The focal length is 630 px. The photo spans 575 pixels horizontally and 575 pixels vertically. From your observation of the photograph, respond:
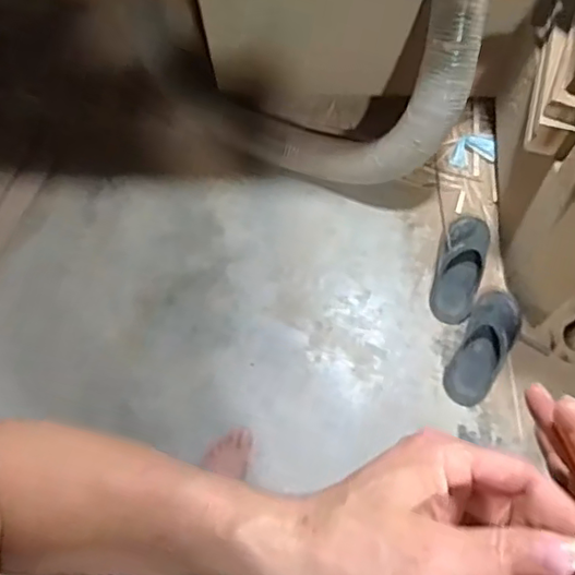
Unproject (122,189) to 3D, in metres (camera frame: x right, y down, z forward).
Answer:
(-0.456, -0.278, 1.719)

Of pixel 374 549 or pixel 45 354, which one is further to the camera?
pixel 45 354

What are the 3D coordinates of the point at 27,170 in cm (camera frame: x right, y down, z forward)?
(-74.3, -34.0, 177.4)

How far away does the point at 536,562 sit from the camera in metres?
0.286

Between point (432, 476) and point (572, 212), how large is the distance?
1.009m

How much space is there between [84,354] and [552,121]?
117.8 centimetres

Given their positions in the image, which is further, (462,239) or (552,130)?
(462,239)

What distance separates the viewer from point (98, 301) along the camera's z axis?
1.614 meters

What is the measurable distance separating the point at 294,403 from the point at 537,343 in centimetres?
59.5

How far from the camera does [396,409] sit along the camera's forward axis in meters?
1.506

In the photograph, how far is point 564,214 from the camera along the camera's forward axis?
3.936 ft

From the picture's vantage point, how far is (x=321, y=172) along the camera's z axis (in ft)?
5.042

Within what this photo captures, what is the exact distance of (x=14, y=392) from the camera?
151.8 centimetres

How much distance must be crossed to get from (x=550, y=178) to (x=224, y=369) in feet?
2.798

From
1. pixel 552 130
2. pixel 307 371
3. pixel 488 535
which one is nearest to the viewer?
pixel 488 535

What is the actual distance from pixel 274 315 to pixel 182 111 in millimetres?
852

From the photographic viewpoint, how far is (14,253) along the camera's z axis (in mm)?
1667

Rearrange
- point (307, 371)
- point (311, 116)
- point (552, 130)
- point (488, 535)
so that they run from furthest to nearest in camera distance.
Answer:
point (311, 116), point (307, 371), point (552, 130), point (488, 535)

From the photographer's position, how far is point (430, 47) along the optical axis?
1.286 metres

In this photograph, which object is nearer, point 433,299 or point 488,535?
point 488,535

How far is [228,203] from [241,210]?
0.040 metres

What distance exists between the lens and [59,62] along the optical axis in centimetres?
176.0

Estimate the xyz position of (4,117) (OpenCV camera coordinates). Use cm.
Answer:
(-82.6, -50.2, 179.4)
